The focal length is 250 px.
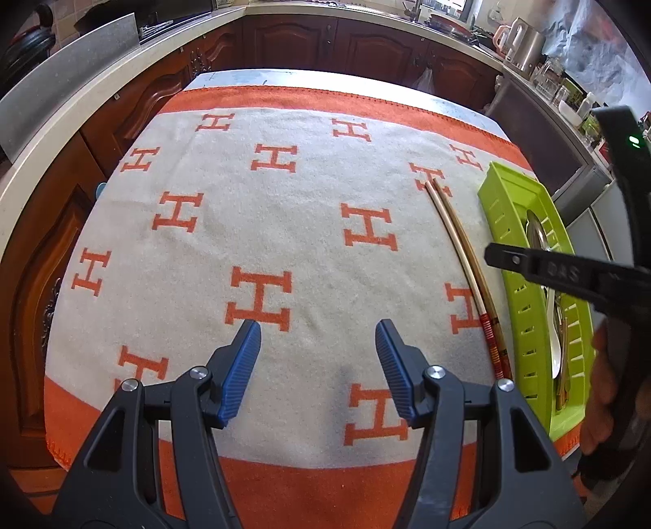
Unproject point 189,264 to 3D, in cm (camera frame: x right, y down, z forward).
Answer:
(-10.2, 0.7, 18.0)

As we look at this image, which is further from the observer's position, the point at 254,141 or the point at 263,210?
the point at 254,141

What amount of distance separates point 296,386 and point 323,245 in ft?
0.36

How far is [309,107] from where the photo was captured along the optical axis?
0.30 m

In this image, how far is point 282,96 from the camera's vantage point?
31.3cm

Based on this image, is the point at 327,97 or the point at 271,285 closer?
the point at 271,285

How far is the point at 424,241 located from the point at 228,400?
7.91 inches

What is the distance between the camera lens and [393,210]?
0.742 feet

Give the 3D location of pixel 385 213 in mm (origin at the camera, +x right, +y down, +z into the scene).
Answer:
(62, -40, 223)

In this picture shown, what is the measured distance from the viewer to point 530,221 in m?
0.23

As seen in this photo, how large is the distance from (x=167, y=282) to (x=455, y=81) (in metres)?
1.20

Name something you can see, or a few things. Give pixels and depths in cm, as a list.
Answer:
- green tray (525, 317): 16.3 cm
- blanket (243, 212): 20.8 cm

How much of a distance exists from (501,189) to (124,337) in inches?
14.91

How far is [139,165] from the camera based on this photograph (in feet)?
0.74

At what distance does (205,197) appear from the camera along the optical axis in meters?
0.21

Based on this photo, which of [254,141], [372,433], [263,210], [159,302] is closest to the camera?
[372,433]

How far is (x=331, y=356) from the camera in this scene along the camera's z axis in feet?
0.53

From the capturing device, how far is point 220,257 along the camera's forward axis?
18.6 centimetres
